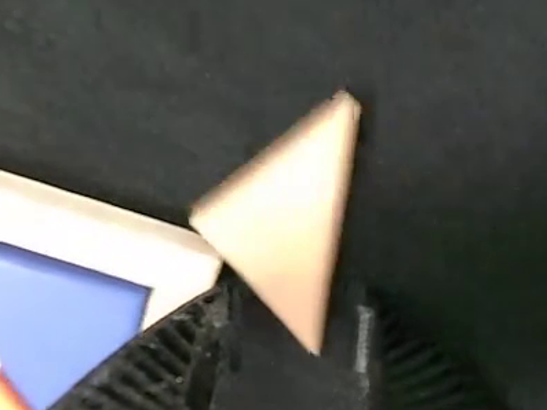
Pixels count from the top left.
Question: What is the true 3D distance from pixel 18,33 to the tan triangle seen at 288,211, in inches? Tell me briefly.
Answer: Somewhere around 2.3 in.

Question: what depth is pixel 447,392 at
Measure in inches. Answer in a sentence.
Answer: The depth is 3.8 in.

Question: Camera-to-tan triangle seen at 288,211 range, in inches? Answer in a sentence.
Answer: I'd estimate 4.6 in.

